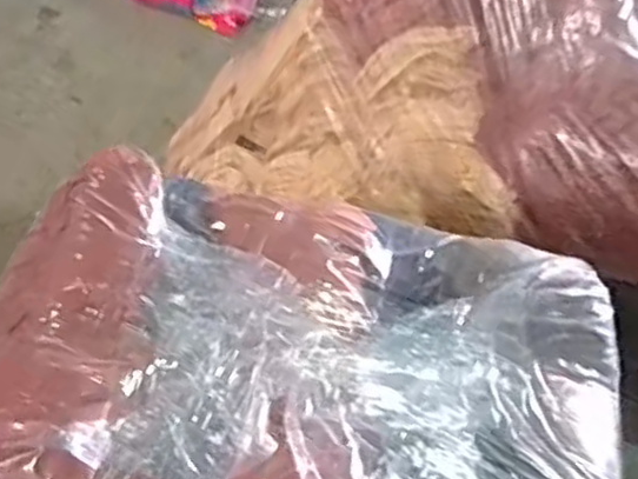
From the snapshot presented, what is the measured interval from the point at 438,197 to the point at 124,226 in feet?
1.626

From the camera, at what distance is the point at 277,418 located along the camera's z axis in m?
0.567

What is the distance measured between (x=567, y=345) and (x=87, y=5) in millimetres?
1440

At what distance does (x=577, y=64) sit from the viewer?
958 mm

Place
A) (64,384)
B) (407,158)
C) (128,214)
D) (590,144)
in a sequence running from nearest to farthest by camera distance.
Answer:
(64,384), (128,214), (590,144), (407,158)

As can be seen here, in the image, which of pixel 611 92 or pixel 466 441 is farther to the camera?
pixel 611 92

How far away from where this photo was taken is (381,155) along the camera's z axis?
42.39 inches

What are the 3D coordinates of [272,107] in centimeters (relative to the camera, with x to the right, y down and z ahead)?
(-7.3, -19.3, 123.1)

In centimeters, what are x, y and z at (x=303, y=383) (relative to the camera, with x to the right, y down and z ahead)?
(-1.2, 10.4, 58.6)

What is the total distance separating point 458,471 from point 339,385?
0.101 metres

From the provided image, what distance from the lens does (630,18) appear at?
96.0cm

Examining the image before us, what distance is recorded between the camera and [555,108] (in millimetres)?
953

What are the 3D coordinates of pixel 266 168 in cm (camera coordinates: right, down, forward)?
(-7.7, -9.9, 117.5)

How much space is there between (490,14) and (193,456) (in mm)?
690

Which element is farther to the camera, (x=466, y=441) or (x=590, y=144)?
(x=590, y=144)

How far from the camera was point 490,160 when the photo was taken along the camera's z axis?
0.990m

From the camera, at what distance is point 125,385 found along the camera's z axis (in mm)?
562

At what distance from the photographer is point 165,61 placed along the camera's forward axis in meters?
1.768

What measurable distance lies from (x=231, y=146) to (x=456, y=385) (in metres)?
0.709

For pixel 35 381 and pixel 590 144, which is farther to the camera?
pixel 590 144

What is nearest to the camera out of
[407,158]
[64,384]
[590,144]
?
[64,384]

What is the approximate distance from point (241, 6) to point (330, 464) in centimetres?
148.5

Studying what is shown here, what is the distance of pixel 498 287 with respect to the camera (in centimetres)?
65.3
